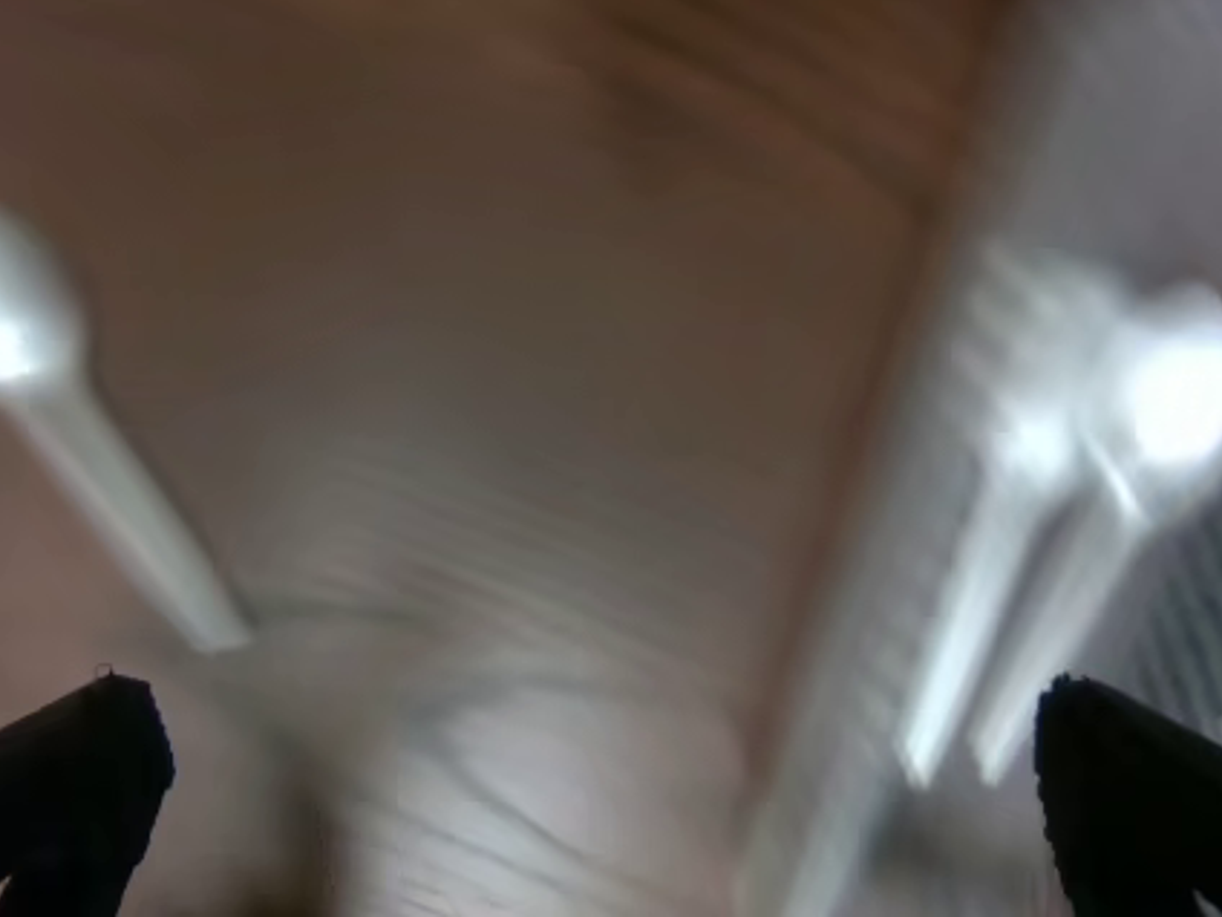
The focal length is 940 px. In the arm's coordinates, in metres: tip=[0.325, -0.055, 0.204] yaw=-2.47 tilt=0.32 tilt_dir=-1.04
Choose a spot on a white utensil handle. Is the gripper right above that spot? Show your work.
White utensil handle: at (59, 413)
Going straight down, the gripper lands at: (557, 407)
Gap right in the picture ≈ -0.166 m
Gap up in the picture ≈ -0.003 m
Picture right, in the arm's axes = (cos(yaw), sin(yaw)) = (cos(-2.47), sin(-2.47)) = (-0.783, -0.622)
Picture up, in the arm's axes = (-sin(yaw), cos(yaw)) = (0.622, -0.783)
Move = gap right × picture right + gap up × picture up = -0.166 × (-0.783, -0.622) + (-0.003) × (0.622, -0.783) = (0.128, 0.106) m
New position = tip + move = (0.325, -0.055) + (0.128, 0.106) = (0.453, 0.051) m
Distance to move = √(0.128² + 0.106²) = 0.166 m
Lined up (within 0.02 m)? 0.166 ≥ 0.02, so no
